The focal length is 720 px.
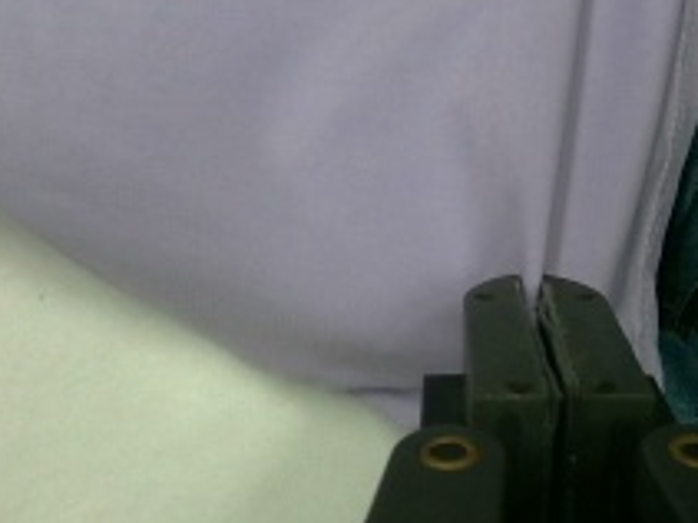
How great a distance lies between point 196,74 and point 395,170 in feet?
0.114

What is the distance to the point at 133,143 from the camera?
11.3 centimetres

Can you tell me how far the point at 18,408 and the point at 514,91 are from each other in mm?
97

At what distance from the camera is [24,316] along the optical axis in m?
0.128

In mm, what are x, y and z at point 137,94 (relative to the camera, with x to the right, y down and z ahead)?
(-31, -25, 117)

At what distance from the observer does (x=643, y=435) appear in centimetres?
7.3

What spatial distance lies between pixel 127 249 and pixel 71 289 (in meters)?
0.025

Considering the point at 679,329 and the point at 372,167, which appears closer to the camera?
the point at 372,167

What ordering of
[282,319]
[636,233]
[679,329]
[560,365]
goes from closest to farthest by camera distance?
1. [560,365]
2. [282,319]
3. [636,233]
4. [679,329]

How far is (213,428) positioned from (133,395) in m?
0.014

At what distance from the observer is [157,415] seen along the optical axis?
4.82 inches

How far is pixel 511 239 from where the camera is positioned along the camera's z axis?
0.370 ft

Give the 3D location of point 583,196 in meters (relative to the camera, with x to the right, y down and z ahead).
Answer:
(0.042, -0.012, 0.123)

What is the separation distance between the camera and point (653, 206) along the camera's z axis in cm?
13.2

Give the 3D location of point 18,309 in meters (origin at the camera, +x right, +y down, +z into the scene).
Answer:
(-0.054, 0.008, 0.128)

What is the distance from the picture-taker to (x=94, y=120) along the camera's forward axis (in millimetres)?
113

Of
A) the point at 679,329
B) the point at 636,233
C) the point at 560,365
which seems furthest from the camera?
the point at 679,329

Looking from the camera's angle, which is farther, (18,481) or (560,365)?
(18,481)

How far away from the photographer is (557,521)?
0.079 meters

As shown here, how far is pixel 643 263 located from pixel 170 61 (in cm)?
8.9

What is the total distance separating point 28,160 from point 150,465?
4.9 cm

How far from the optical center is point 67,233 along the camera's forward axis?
11.0cm
